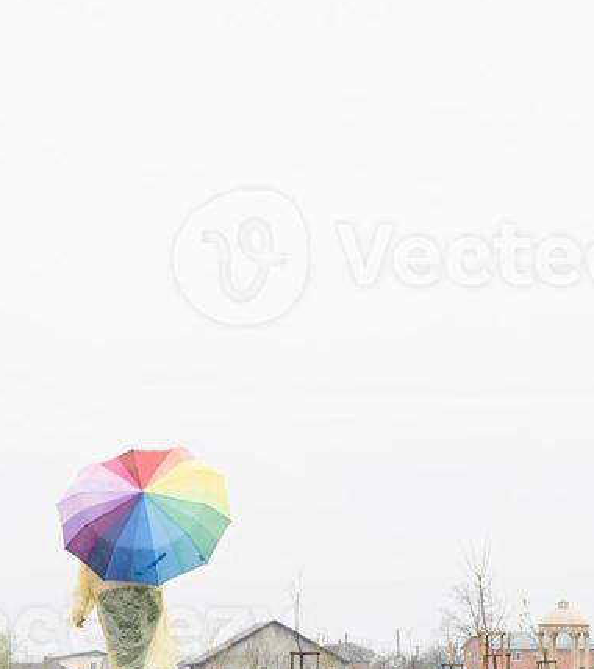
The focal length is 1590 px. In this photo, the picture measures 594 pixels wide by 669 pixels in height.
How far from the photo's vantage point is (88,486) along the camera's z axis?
41.6ft

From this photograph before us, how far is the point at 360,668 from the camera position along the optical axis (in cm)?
7431

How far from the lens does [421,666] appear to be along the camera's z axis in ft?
181

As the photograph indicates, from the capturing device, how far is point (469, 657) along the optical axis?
68065 mm

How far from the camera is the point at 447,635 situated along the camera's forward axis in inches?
2185

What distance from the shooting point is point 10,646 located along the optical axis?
76362 mm

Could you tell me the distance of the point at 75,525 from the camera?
40.3ft

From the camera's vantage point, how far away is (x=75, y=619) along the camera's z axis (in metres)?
12.3

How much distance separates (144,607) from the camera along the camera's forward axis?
12486 millimetres
